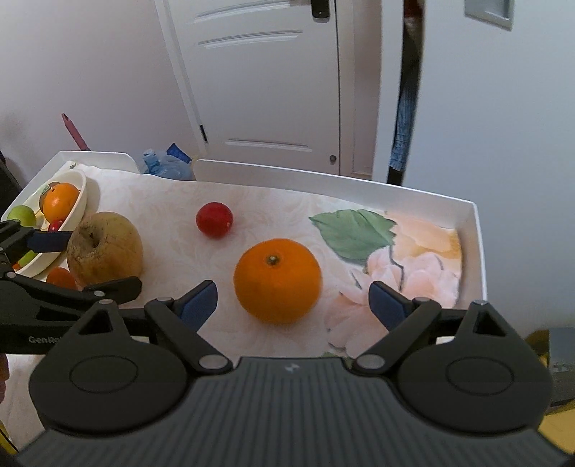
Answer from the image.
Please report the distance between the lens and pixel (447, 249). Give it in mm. Close to 186 mm.
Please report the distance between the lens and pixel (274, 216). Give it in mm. Close to 235 mm.
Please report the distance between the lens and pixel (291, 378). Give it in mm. Close to 52 mm.
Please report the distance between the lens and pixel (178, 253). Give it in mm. Close to 225 mm.
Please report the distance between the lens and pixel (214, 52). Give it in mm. Close to 997 mm.
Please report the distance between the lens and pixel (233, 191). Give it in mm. Close to 259 mm.
